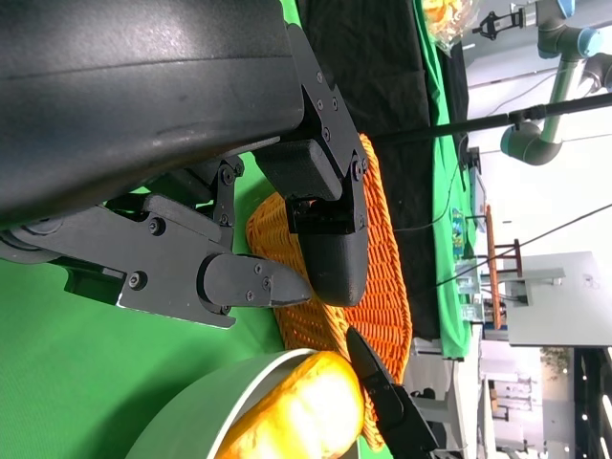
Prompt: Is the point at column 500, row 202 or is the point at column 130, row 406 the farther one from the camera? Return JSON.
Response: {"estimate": "point at column 500, row 202"}

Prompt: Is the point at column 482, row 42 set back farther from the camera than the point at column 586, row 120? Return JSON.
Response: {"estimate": false}

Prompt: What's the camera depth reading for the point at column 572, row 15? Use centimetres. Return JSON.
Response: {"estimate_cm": 112}

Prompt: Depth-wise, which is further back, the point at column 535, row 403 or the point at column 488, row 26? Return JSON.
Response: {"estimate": "point at column 535, row 403"}

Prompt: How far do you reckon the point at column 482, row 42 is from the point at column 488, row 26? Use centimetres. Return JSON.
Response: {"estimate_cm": 19}

